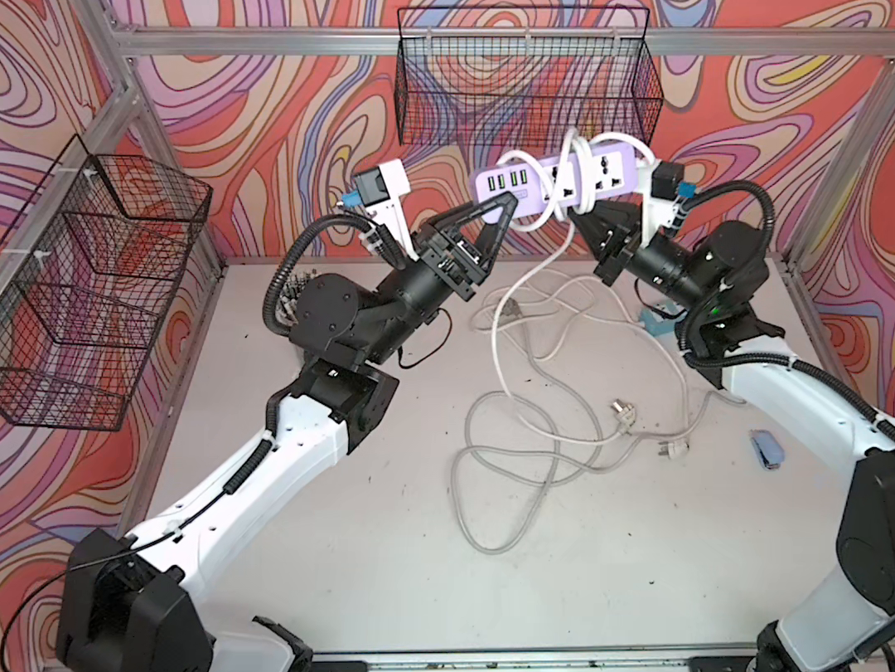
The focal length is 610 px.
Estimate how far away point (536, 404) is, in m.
1.011
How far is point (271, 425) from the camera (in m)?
0.508
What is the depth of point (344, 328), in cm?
49.2
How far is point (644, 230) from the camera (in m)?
0.659
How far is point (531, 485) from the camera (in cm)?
92.0
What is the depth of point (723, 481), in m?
0.925
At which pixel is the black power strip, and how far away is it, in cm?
(548, 406), 101.2 cm
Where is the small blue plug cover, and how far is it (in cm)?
(766, 449), 93.4 cm
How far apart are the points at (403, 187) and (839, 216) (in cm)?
94.2
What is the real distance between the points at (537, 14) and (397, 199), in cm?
53.1
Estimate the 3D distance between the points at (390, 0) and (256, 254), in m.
0.587
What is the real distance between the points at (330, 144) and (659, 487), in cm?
79.3
